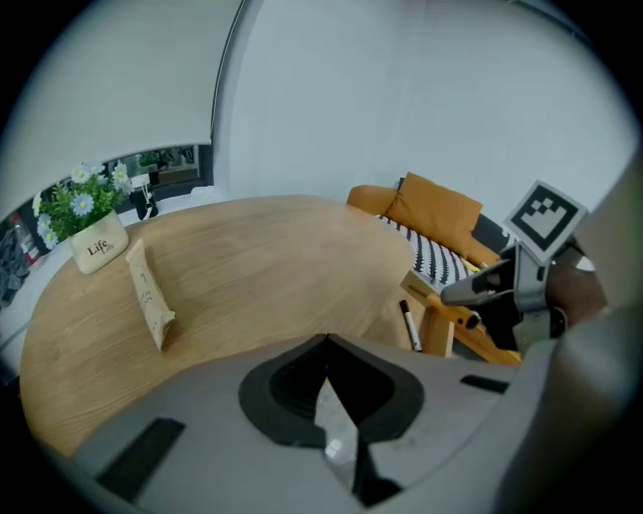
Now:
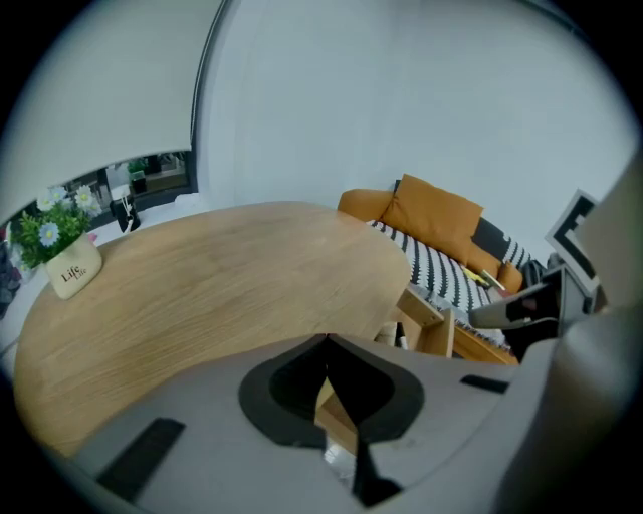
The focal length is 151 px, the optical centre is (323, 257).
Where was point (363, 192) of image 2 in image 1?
[370, 188]
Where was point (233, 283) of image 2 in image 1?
[266, 256]
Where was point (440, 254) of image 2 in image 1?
[442, 247]
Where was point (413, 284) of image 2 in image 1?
[416, 271]
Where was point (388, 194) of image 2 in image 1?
[393, 191]
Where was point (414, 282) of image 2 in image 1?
[417, 270]
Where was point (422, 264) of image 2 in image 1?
[425, 254]
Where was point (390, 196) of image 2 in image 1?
[394, 192]
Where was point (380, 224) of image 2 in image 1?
[385, 218]
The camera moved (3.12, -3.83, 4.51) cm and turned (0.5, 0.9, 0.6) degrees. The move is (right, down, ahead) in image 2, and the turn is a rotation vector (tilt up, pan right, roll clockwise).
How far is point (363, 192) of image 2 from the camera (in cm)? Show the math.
Match in image 1: (370, 188)
Lens distortion: small
Corrected for the turn = (370, 188) rotated by (-0.5, -0.9, -0.6) degrees = (367, 189)
Parallax in x = 367 - 363 = 4 px, too small to triangulate
Depth ≈ 60.7 cm
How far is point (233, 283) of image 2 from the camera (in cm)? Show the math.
Match in image 1: (266, 256)
Lens distortion: too large to triangulate
Depth ≈ 20.4 cm
